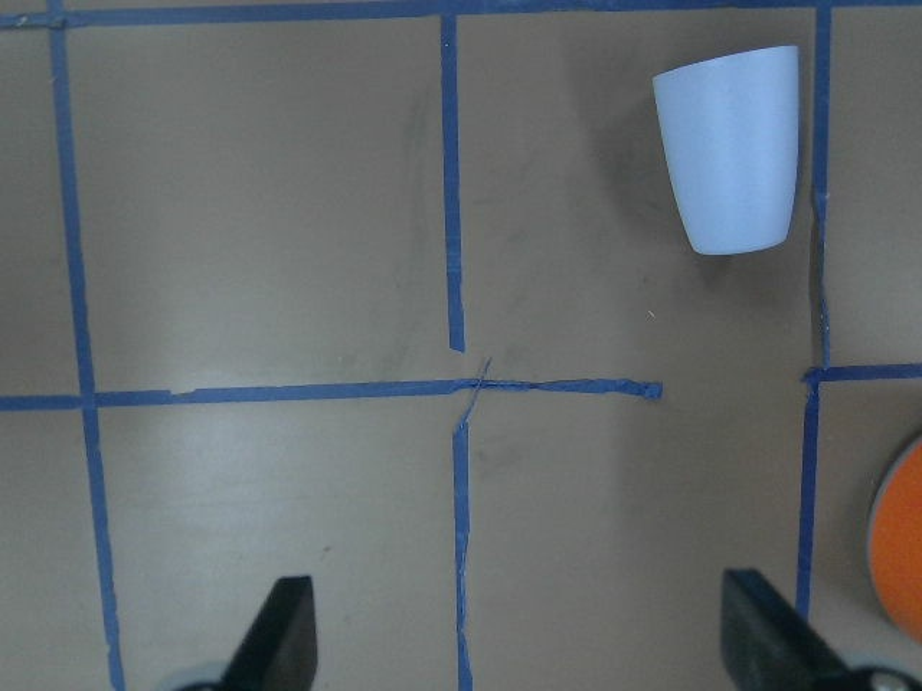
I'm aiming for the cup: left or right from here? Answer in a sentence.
The side of the gripper that the cup is on is the right.
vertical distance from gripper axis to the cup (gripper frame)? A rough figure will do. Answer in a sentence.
Aligning the fingers with the cup, as seen in the wrist camera, takes a vertical move of 16 cm up.
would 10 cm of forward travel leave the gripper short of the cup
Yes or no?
yes
